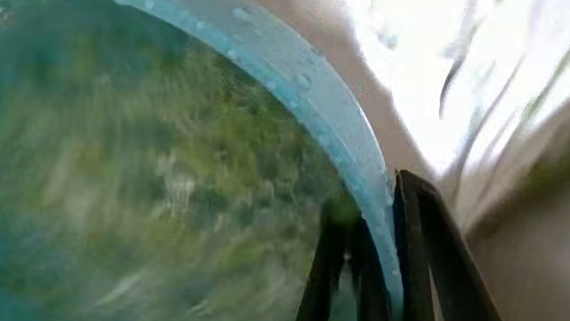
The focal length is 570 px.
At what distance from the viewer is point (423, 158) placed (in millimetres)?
430

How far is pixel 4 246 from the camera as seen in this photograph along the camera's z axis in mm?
168

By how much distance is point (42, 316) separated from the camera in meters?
0.169

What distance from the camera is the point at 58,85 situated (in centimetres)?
15.2

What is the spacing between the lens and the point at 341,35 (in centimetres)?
41.8

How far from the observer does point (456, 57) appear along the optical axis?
0.393m

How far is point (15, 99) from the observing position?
153 millimetres

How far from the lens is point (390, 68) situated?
0.415 meters

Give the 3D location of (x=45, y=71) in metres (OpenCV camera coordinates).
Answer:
(-0.059, -0.022, 0.150)

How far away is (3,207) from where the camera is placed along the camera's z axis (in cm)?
16.5
